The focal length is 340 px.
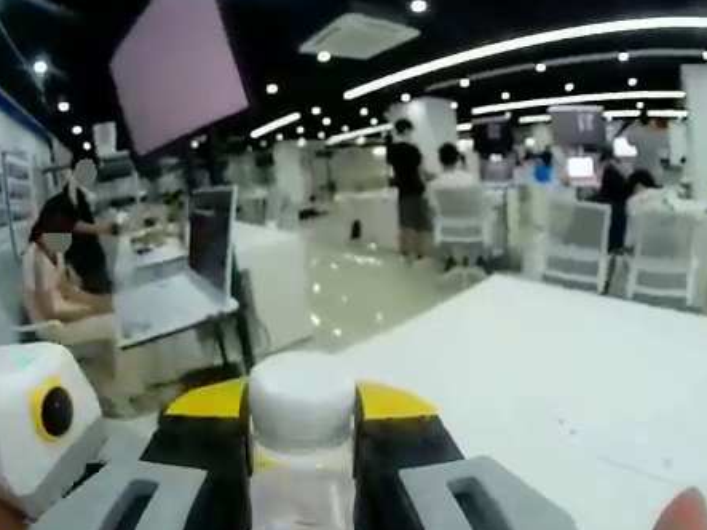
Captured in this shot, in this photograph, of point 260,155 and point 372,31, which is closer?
point 372,31

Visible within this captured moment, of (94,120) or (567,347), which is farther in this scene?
(94,120)

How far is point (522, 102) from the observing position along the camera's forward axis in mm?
5252

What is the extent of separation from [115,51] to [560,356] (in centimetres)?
138.8

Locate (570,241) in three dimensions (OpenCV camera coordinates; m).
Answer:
(1.459, -0.116, 1.920)

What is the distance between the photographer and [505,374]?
0.593 metres

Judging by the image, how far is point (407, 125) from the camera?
3.470 m

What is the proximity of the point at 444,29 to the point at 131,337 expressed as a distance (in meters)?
4.411

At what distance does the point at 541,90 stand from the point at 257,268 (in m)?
5.970

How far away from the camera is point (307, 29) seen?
2.803m

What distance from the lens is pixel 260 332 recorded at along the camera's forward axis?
2.120 metres

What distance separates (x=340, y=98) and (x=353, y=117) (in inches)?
16.00

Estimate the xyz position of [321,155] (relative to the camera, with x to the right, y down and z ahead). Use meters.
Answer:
(-0.510, -1.843, 5.495)

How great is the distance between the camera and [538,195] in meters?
4.774

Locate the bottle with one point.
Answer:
(299, 498)

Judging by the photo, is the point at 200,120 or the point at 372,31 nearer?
the point at 200,120

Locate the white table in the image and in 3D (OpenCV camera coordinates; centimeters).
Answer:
[546, 371], at (38.9, 21.4, 57.2)

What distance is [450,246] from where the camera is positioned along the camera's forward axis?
2929 millimetres

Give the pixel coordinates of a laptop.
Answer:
[208,243]

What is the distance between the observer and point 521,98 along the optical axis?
5273 millimetres
